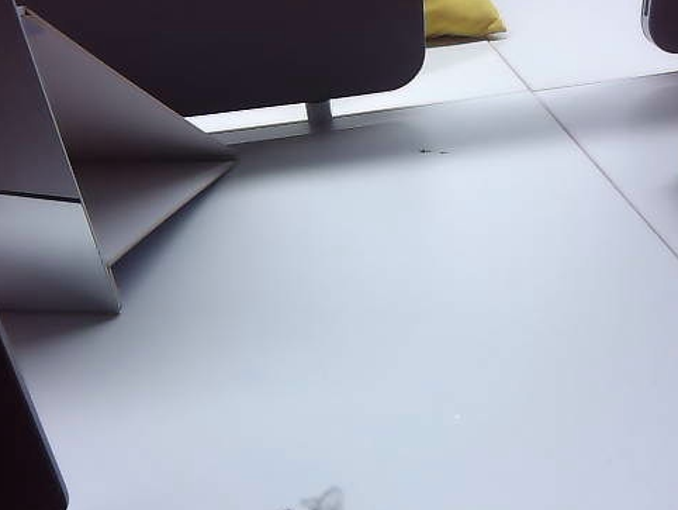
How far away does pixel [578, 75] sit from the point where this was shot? 639mm
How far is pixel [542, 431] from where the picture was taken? 271mm
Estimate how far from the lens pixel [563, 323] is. 328mm
